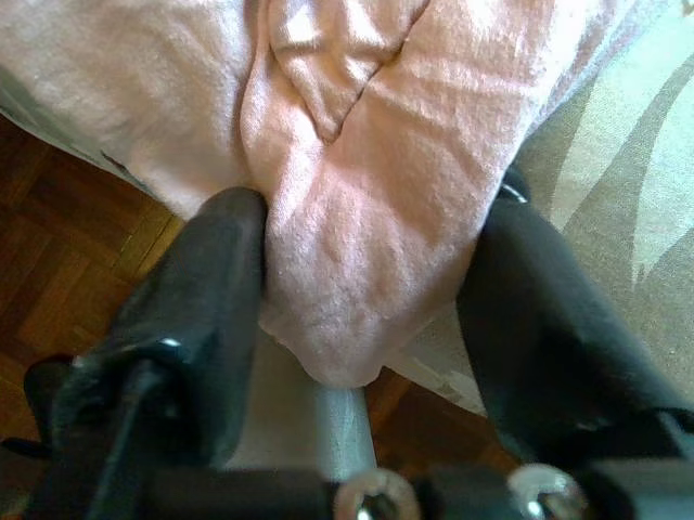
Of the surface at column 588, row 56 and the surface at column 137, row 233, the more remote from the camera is the surface at column 137, row 233.
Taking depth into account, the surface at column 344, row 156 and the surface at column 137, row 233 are 0.57m apart.
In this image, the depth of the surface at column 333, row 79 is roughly 0.08m.
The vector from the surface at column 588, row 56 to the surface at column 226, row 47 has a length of 0.07m.
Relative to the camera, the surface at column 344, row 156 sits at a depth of 0.08m.
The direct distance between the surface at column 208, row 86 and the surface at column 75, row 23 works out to 0.03m.
